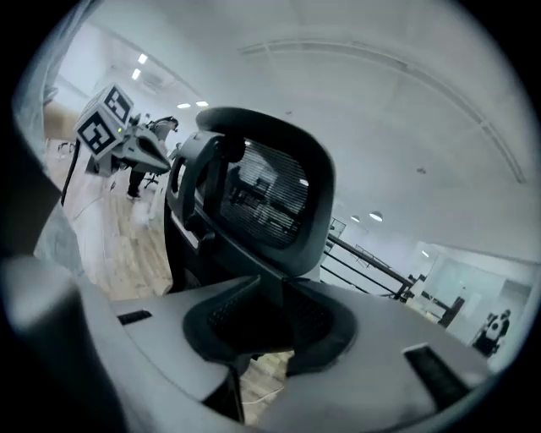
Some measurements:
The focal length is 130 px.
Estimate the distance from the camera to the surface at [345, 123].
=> 7.5 feet
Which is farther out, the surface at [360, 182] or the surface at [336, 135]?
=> The surface at [360, 182]
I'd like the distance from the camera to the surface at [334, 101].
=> 6.4 feet
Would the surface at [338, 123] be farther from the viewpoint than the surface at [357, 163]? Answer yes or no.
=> No
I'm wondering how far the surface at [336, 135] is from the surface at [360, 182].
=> 5.8 feet
